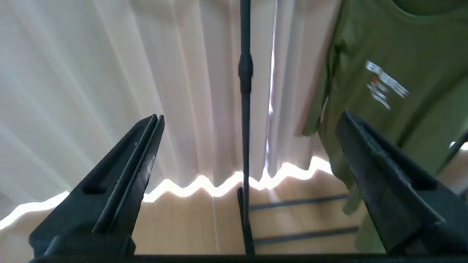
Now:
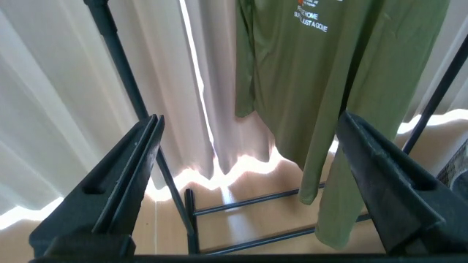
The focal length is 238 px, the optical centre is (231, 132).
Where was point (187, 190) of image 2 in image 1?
[240, 189]
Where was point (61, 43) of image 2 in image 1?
[179, 79]
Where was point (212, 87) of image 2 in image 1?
[280, 114]
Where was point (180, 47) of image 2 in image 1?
[263, 85]
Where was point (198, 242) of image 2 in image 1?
[251, 233]
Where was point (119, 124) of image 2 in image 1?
[201, 136]
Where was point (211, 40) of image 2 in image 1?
[287, 81]
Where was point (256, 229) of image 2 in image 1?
[298, 226]
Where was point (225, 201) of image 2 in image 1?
[272, 200]
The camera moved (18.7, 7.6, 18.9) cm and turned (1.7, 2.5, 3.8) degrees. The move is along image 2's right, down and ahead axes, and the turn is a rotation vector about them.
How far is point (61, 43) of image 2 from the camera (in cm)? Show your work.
Match in image 1: (179, 79)
Lens distortion: small
With the camera's turn undone = (179, 79) rotated by (-1.7, -2.5, -3.8) degrees = (165, 90)
Disparity in x = 165 - 61 = 104 px
Pixels from centre = 165 - 231 = -66 px
Depth = (focal length * move right - pixels from centre * move ahead) / disparity = (238 * 18.7 - (-66) * 18.9) / 104 = (4450.6 - (-1247.4)) / 104 = 5698 / 104 = 54.8 cm
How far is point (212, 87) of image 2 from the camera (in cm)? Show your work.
Match in image 1: (280, 114)
Lens distortion: small
With the camera's turn undone = (280, 114) rotated by (-1.7, -2.5, -3.8) degrees = (268, 118)
Disparity in x = 268 - 212 = 56 px
Pixels from centre = 268 - 231 = 37 px
Depth = (focal length * move right - pixels from centre * move ahead) / disparity = (238 * 18.7 - 37 * 18.9) / 56 = (4450.6 - 699.3) / 56 = 3751.3 / 56 = 67.0 cm
